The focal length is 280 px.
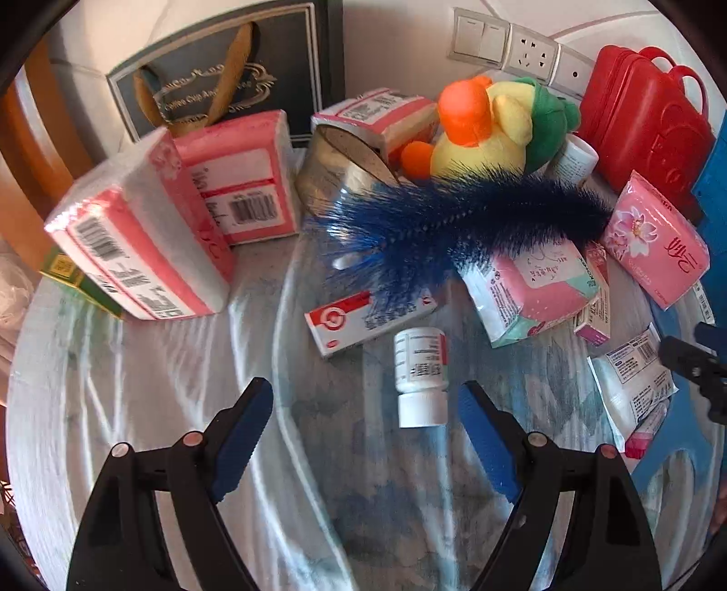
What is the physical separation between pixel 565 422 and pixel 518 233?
123 mm

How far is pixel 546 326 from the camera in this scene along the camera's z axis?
14.1cm

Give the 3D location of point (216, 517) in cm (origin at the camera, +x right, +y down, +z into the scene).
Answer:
(-3.3, 4.8, 4.4)

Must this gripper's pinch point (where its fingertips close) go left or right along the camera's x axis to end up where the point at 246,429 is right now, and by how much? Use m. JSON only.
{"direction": "left", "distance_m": 0.039}

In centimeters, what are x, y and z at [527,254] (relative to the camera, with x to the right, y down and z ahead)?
(9.6, -3.0, 13.9)

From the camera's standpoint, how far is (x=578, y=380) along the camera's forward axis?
14.2cm

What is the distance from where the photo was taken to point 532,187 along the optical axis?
0.149 m

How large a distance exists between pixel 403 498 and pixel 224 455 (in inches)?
3.75

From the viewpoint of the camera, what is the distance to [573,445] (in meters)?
0.122

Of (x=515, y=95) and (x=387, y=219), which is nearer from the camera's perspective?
(x=387, y=219)

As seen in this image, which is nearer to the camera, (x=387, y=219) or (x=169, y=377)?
(x=387, y=219)

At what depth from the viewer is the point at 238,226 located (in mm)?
170

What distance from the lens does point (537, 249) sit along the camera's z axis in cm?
14.0

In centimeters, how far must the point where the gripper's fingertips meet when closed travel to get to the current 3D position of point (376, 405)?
2.1

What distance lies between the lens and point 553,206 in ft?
0.521

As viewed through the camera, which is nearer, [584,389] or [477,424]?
[477,424]

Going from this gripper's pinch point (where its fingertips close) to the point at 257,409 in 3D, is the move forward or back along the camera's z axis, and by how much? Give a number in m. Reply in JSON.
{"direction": "back", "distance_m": 0.036}

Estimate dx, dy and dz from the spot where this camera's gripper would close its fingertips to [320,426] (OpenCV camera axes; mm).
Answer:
(-21, 27, 4)

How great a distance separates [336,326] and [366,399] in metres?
0.042

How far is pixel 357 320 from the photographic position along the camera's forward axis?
0.486 ft

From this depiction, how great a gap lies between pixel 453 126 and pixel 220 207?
0.157 meters

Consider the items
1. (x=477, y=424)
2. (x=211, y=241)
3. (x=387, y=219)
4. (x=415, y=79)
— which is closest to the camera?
(x=477, y=424)

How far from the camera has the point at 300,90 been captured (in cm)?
20.5

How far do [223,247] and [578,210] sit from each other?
28.2 centimetres

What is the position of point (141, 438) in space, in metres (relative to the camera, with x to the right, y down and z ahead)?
(-0.142, 0.085, 0.123)

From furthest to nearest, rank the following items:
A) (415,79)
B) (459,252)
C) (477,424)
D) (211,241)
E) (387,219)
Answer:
(415,79) → (211,241) → (459,252) → (387,219) → (477,424)

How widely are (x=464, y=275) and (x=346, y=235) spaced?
0.089 m
